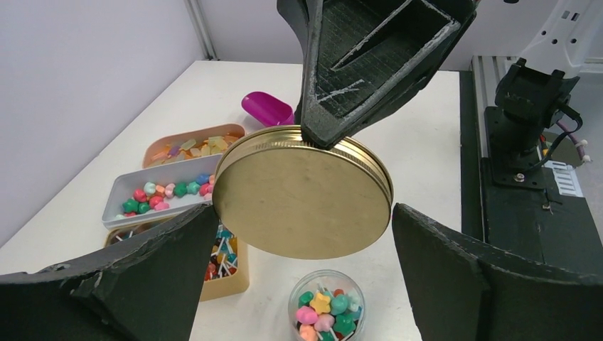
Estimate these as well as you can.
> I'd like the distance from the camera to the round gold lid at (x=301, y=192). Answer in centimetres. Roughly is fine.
roughly 13 centimetres
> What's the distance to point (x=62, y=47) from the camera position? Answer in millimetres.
roughly 544 millimetres
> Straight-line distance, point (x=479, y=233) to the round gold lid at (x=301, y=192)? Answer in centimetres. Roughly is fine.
roughly 39 centimetres
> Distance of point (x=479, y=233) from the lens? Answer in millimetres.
roughly 432 millimetres
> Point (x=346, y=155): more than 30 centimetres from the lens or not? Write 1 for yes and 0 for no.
0
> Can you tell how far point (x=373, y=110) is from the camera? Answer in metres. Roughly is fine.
roughly 0.12 metres
